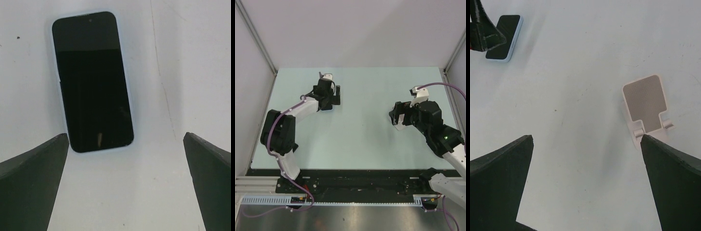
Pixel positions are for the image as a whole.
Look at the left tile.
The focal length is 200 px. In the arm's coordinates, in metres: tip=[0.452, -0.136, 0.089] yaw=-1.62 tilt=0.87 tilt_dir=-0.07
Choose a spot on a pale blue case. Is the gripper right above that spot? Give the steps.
Pale blue case: at (93, 80)
Going straight down, the gripper lands at: (124, 126)
Gap right in the image ≈ -0.033 m
Gap up in the image ≈ 0.048 m
Image right, in the arm's axes = (cos(yaw), sin(yaw)) = (cos(-1.62), sin(-1.62)) = (-0.049, -0.999)
Image up, in the arm's axes = (-sin(yaw), cos(yaw)) = (0.999, -0.049)
Move = gap right * image right + gap up * image up = -0.033 * (-0.049, -0.999) + 0.048 * (0.999, -0.049) = (0.050, 0.031) m
New position = tip + move = (0.452, -0.136) + (0.050, 0.031) = (0.502, -0.105) m
Distance to move = sqrt(0.050^2 + 0.031^2) = 0.059 m
Lined up (within 0.02 m)? 0.059 >= 0.02, so no
